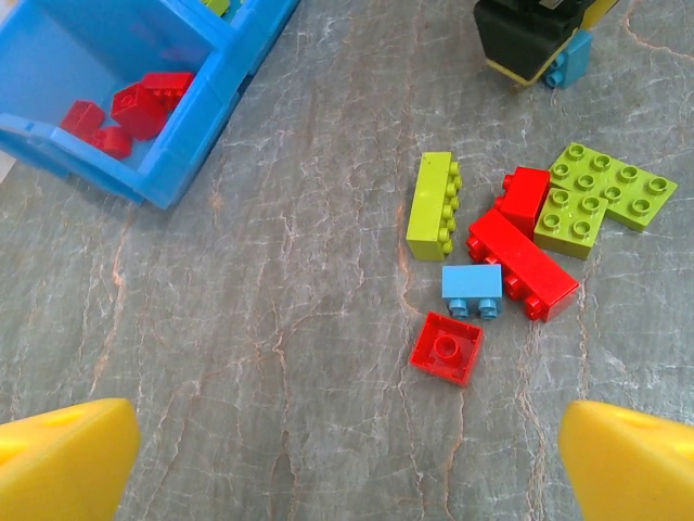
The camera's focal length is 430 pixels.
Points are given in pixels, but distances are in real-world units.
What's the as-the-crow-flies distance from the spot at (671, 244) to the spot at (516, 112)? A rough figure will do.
That's roughly 13 cm.
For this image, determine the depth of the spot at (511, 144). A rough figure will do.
Roughly 30 cm from the viewpoint.
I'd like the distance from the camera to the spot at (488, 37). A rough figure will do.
It's roughly 27 cm from the lens.
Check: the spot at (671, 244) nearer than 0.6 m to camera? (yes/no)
Yes.
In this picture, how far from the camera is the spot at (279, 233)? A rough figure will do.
Around 34 cm.
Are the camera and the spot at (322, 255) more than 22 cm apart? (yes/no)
Yes.
